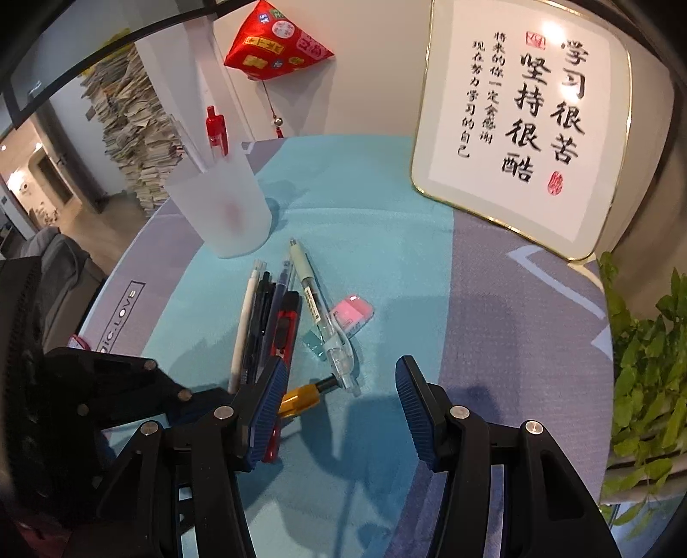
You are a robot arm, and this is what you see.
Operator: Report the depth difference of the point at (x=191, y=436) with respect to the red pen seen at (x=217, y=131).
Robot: Depth difference is -7.5 centimeters.
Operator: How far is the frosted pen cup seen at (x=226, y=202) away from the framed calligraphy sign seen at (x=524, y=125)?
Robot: I'd say 25.4 centimeters.
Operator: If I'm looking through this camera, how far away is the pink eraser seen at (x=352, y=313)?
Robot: I'd estimate 17.3 centimeters.
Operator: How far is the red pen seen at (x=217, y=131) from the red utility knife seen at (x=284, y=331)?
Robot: Around 14.9 centimeters, point to point.
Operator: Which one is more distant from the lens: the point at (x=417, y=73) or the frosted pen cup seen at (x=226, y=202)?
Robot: The point at (x=417, y=73).
